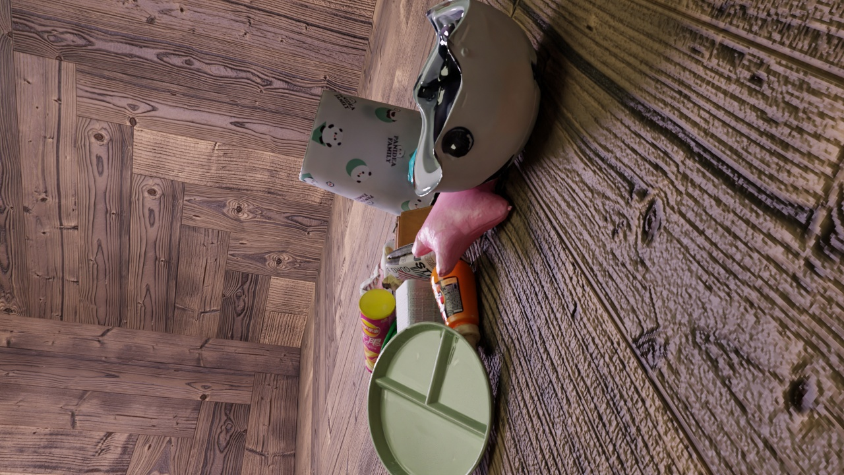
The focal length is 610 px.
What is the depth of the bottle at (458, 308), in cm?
88.0
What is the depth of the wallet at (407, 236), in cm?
107.9
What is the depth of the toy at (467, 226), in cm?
87.1
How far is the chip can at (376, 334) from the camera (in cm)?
123.1
